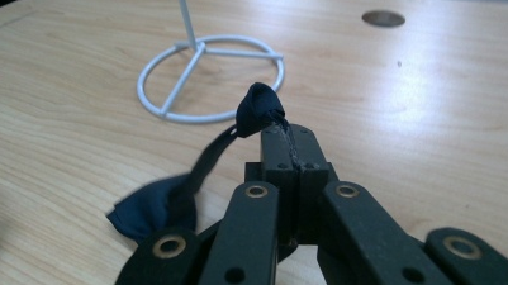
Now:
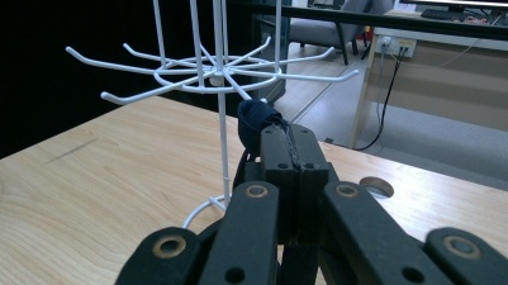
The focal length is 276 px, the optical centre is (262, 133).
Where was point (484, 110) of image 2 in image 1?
out of view
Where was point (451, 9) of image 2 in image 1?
out of view
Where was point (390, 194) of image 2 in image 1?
[401, 21]
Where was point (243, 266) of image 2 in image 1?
on the gripper
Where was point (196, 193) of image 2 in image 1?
[160, 43]
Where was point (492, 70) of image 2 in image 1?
out of view
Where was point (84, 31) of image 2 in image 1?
out of view
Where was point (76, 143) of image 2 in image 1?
[11, 17]
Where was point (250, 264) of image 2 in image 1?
on the gripper
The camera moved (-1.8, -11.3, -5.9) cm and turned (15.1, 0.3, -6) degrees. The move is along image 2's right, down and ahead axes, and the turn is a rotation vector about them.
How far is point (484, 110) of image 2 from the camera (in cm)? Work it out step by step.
Match in image 1: out of view, so can't triangulate
Depth by eye ≈ 125.2 cm
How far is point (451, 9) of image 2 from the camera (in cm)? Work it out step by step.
Match in image 1: out of view, so can't triangulate
Depth by eye ≈ 146.9 cm
